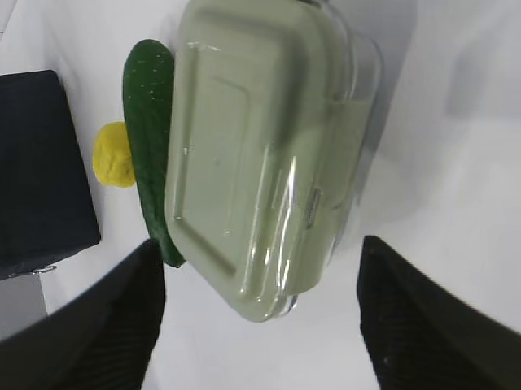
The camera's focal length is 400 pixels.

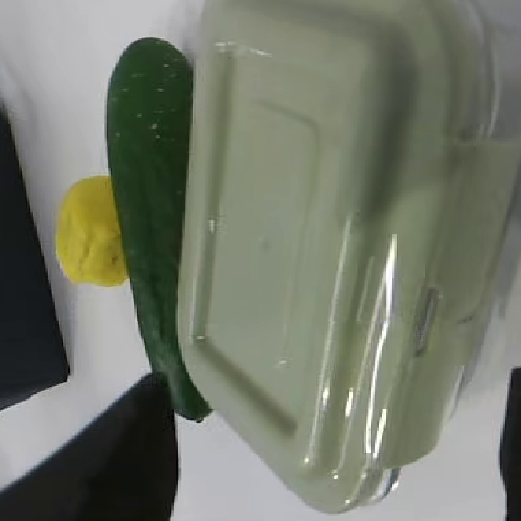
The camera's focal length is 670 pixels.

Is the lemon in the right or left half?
left
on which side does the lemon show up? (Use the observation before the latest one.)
left
